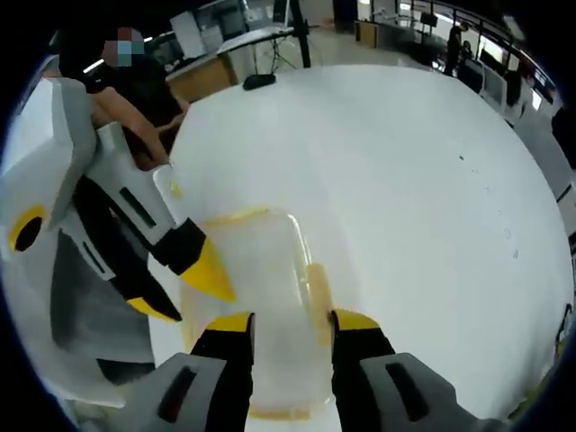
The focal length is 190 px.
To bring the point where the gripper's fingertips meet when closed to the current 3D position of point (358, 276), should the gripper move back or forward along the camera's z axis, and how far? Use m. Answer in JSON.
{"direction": "forward", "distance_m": 0.064}

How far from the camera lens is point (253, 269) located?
0.704 feet

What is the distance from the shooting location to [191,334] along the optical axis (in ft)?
0.61

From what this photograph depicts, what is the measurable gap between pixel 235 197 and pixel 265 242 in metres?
0.09

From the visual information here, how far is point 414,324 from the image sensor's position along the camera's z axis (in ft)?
0.51

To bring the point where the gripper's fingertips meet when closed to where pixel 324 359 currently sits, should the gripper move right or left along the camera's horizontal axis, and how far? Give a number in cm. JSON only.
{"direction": "right", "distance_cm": 2.4}

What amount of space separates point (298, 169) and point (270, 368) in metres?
0.26

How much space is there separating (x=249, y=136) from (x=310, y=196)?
182 millimetres

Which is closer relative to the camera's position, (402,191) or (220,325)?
(220,325)

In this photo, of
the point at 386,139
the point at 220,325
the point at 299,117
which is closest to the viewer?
the point at 220,325

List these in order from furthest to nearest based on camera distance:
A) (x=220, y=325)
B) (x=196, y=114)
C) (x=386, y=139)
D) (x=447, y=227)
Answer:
1. (x=196, y=114)
2. (x=386, y=139)
3. (x=447, y=227)
4. (x=220, y=325)

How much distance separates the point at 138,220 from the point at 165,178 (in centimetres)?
2.5

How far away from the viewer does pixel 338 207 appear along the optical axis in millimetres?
232

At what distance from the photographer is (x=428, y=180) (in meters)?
0.23

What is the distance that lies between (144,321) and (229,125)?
0.41 meters

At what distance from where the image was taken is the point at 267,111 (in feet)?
1.19

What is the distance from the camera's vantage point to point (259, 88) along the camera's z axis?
437mm

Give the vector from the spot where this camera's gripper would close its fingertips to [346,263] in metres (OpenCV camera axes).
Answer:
(0.051, -0.009, 0.073)

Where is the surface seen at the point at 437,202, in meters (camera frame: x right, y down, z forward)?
(0.208, -0.026, 0.210)

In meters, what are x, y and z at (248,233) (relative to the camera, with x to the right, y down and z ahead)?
(-0.053, 0.015, 0.236)

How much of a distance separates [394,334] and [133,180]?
247 mm

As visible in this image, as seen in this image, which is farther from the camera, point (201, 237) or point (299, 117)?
point (299, 117)

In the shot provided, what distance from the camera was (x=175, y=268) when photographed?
0.09 m

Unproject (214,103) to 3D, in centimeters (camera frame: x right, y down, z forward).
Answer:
(-22.1, -34.1, 44.4)

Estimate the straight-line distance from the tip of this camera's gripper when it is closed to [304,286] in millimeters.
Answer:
71

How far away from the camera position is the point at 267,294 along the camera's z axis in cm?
19.9

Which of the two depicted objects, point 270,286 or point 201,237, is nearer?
point 201,237
